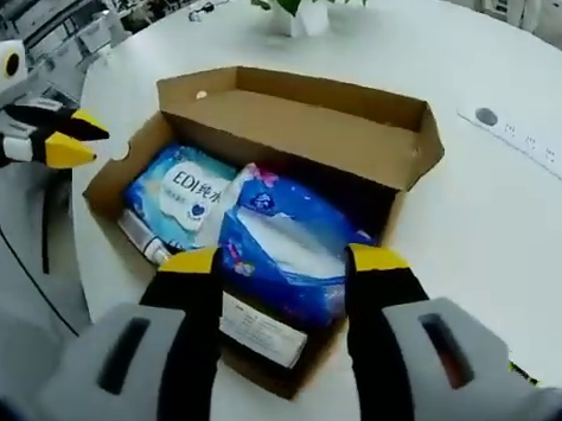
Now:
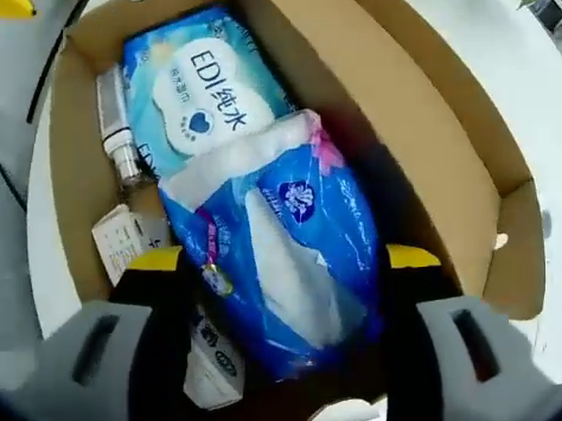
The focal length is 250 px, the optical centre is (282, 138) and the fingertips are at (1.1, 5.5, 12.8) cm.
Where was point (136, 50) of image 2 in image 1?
[137, 191]
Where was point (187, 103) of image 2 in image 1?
[185, 204]
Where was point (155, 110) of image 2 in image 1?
[168, 218]
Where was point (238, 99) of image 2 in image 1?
[212, 186]
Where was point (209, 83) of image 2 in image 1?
[191, 187]
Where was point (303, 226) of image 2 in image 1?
[271, 209]
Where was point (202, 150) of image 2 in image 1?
[207, 222]
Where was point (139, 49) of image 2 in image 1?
[138, 189]
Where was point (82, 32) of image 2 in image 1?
[95, 193]
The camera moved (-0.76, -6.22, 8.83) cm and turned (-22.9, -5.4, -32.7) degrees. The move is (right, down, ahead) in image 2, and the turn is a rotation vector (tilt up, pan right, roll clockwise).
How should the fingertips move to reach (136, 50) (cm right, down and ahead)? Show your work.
Match in image 1: (137, 191)
Lens distortion: too large to triangulate
Depth ≈ 17.4 cm
Right of the camera ≈ -12.1 cm
Down from the camera ≈ -7.4 cm
Offset = (right, down, depth) - fingertips = (-12.1, -7.4, 17.4) - (1.1, 5.5, 12.8) = (-13.2, -12.9, 4.6) cm
Is that point where the fingertips would close? no
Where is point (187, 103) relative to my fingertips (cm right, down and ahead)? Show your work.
Match in image 1: (185, 204)
Lens distortion: small
Without the rotation = (185, 204) rotated by (22.9, 5.4, 32.7) degrees = (217, 52)
Parallax in y = 52 - 103 = -51 px
Pixels from centre = 52 - 138 = -86 px
Depth = (focal length × move down - pixels from centre × move ahead) / parallax = (250 × (-6.22) - (-86) × 8.83) / (-51) = (-1555 - (-759.38)) / (-51) = -795.62 / (-51) = 15.6 cm
Right of the camera ≈ -6.3 cm
Down from the camera ≈ -2.3 cm
Offset = (right, down, depth) - fingertips = (-6.3, -2.3, 15.6) - (1.1, 5.5, 12.8) = (-7.4, -7.8, 2.8) cm
Is that point where the fingertips would close? no
